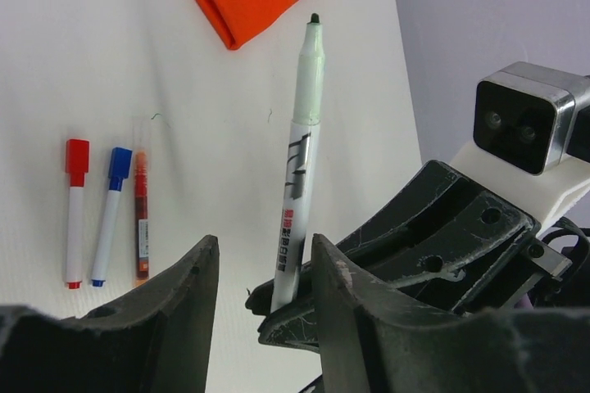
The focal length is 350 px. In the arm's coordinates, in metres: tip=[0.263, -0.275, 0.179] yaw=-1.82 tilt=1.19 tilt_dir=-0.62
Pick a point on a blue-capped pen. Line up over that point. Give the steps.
Blue-capped pen: at (120, 165)
Where the gripper would land: (264, 241)
Error right in the picture ≈ -0.009 m
Error up in the picture ≈ 0.062 m
Picture right, in the arm's axes = (cos(yaw), sin(yaw)) = (cos(-1.82), sin(-1.82)) = (-0.247, -0.969)
Picture up, in the arm's axes = (-sin(yaw), cos(yaw)) = (0.969, -0.247)
Move = error right * picture right + error up * picture up = -0.009 * (-0.247, -0.969) + 0.062 * (0.969, -0.247) = (0.062, -0.007) m
Goal = tip + move = (0.263, -0.275) + (0.062, -0.007) = (0.325, -0.282) m
Length of the move = sqrt(0.062^2 + (-0.007)^2) = 0.062 m
Lined up before moving (within 0.02 m)? 0.062 >= 0.02, so no
